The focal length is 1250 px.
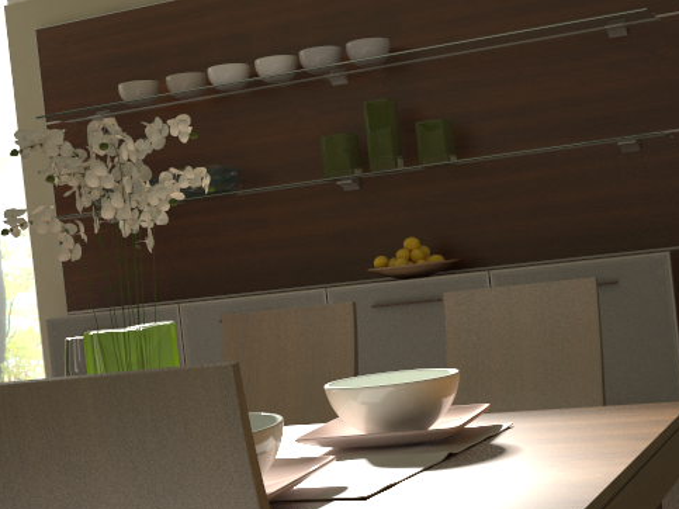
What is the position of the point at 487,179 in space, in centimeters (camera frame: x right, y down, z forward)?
(55, -28, 458)

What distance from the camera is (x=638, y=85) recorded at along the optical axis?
14.3 ft

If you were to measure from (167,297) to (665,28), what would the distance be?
7.37 ft

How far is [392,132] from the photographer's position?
14.8 ft

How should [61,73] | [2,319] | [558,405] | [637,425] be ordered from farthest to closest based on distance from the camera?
1. [2,319]
2. [61,73]
3. [558,405]
4. [637,425]

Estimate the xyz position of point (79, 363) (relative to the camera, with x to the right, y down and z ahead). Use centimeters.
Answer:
(-48, 20, 232)

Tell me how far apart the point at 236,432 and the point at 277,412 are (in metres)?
1.74

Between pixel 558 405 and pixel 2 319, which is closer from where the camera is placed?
pixel 558 405

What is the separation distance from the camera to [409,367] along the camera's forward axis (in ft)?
14.3

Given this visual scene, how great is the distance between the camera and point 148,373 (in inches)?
49.5

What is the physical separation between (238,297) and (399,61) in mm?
1058

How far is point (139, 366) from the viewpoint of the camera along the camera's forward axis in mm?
2002

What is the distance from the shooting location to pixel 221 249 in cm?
505

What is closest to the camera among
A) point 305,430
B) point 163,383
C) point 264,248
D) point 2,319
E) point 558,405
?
point 163,383

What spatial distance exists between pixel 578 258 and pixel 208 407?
11.0 feet

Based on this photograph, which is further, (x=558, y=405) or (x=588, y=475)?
(x=558, y=405)

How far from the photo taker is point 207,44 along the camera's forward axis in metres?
5.04

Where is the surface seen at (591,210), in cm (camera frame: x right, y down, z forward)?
(90, -16, 443)

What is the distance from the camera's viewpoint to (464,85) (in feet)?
15.1

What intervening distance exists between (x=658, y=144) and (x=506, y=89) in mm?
591

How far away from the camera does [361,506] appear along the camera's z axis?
160cm

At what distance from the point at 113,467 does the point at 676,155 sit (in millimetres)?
3368

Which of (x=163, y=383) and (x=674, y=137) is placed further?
(x=674, y=137)
